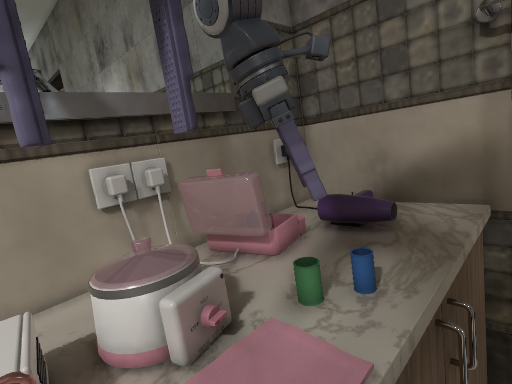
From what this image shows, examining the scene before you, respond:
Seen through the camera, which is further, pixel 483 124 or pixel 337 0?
pixel 337 0

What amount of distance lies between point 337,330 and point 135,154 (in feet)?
1.80

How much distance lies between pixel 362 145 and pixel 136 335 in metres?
0.87

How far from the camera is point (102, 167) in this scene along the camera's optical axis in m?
0.63

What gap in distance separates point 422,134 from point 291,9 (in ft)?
2.05

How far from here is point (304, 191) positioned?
1.15 metres

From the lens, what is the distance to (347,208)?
2.452 feet

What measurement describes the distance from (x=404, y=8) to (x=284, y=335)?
0.90m

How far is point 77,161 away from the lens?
60.5 centimetres

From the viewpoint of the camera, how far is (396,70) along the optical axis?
87.8 cm

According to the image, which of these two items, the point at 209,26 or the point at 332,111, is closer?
the point at 209,26

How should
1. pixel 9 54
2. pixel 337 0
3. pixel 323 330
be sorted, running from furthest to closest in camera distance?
pixel 337 0, pixel 323 330, pixel 9 54

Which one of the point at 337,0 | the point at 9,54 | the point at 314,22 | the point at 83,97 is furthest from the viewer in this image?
the point at 314,22

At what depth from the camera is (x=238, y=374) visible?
327 mm

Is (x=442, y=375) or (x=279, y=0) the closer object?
(x=442, y=375)

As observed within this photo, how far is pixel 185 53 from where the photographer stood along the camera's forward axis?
209 mm

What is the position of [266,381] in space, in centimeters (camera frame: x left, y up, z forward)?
(-1.1, -19.5, 31.2)

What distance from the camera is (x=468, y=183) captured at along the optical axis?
32.27 inches

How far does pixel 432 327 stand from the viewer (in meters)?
0.47

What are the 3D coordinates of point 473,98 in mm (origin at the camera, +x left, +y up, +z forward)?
(-552, 237, 772)

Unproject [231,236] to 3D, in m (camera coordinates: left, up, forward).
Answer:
(0.056, -0.102, 0.697)

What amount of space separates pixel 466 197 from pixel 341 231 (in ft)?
1.26

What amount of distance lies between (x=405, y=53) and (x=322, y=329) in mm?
805
